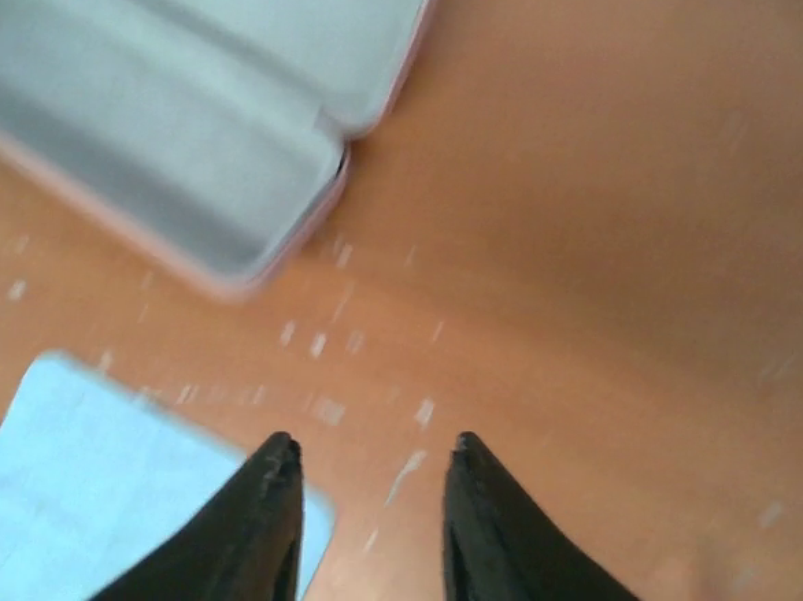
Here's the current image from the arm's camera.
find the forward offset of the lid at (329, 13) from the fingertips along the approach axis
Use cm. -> Something like 14.3 centimeters.
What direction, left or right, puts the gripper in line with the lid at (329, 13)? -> Confirmed: left.
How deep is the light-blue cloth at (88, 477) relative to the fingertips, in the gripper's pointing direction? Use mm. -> 72 millimeters from the fingertips.
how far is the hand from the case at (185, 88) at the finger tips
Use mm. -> 161 millimeters.
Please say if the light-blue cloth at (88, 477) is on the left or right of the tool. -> Left, judging by the image.
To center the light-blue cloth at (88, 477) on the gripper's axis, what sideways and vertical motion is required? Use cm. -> It's 10.9 centimeters left and 9.1 centimeters down.
